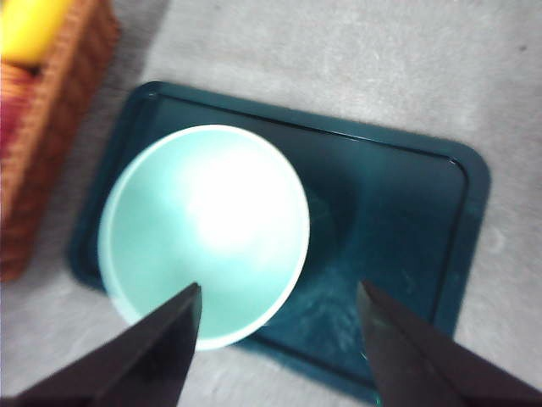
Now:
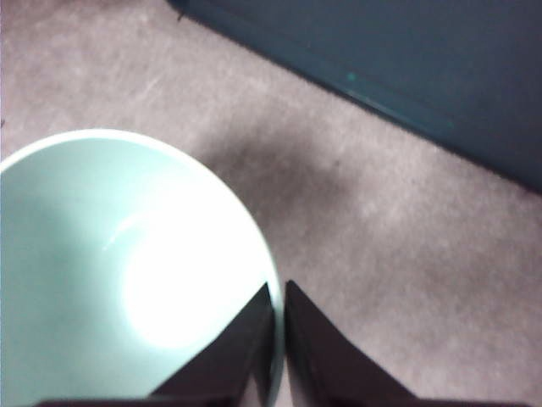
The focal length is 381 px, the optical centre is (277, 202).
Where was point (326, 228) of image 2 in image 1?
out of view
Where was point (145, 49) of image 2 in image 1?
[72, 314]
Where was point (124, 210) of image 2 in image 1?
out of view
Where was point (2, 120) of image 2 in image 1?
out of view
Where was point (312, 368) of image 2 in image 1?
on the gripper
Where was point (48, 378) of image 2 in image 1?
out of view
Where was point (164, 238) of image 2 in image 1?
out of view
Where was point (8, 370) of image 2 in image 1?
out of view
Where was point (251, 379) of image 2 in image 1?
on the gripper
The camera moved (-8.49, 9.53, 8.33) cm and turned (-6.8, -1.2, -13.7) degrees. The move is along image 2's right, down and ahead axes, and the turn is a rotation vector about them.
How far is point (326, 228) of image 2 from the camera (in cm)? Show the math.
Match in image 1: out of view, so can't triangulate
Estimated depth ≈ 17.6 cm
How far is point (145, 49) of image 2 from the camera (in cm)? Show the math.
Match in image 1: (72, 314)
Lens distortion: small
Without the rotation = (72, 314) rotated by (6.8, 1.2, 13.7) degrees = (71, 217)
Parallax in y = 217 - 49 = 168 px
Pixels from centre = 217 - 202 = 15 px
Depth = (focal length · move down - pixels from centre · move ahead) / parallax = (381 · 9.53 - 15 · 8.33) / 168 = (3630.93 - 124.95) / 168 = 3505.98 / 168 = 20.9 cm
